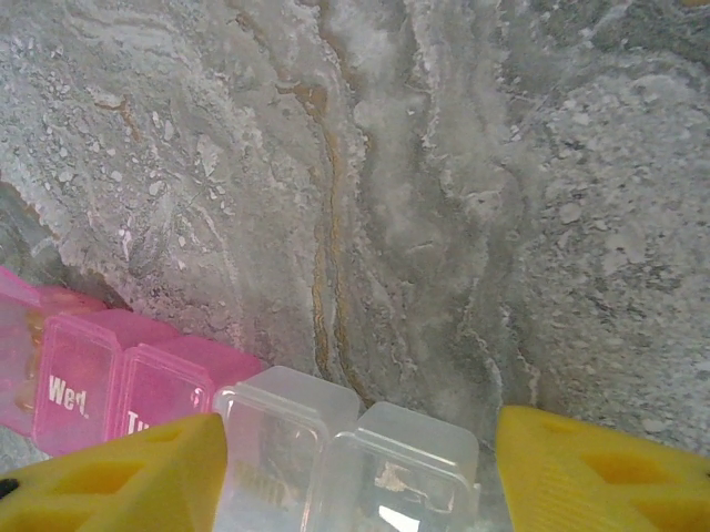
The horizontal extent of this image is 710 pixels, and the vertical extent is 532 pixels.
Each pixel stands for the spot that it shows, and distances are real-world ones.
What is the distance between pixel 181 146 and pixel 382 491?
103 mm

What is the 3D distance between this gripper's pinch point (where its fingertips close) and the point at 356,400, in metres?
0.013

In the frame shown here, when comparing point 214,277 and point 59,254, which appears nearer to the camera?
point 214,277

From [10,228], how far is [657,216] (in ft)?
0.634

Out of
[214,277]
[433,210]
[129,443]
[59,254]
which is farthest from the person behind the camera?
[59,254]

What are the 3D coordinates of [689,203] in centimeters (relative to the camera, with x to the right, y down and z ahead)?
(6.3, -1.2, 8.2)

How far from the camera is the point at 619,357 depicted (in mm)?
88

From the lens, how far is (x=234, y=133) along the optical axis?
0.116m

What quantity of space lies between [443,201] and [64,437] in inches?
4.52

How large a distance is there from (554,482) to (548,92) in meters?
0.074

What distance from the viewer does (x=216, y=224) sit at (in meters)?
0.120

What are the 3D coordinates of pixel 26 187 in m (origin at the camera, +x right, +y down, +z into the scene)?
(-0.113, -0.027, 0.147)

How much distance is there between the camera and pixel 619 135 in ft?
0.279

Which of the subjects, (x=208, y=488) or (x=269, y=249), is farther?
(x=269, y=249)

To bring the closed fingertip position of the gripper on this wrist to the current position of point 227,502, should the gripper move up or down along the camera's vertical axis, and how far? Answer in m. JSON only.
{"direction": "down", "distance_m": 0.018}

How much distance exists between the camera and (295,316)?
0.372 feet

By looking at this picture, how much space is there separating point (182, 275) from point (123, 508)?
7.7 cm

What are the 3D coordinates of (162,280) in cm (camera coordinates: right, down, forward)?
(-5.8, 0.4, 12.8)

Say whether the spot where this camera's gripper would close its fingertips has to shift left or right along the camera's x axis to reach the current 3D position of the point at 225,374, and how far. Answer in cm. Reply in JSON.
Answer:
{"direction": "left", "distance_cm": 3.3}

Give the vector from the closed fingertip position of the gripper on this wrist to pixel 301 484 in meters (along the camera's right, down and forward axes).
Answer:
(-0.013, 0.010, -0.004)

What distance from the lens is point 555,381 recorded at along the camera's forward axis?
3.63 inches

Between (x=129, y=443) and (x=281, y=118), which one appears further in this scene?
(x=281, y=118)

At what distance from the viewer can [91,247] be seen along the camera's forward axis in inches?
5.43

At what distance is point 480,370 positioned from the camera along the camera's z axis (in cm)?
9.8

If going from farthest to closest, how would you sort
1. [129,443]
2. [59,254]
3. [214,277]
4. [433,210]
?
[59,254]
[214,277]
[433,210]
[129,443]

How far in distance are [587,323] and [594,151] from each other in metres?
0.035

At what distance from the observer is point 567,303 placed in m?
0.090
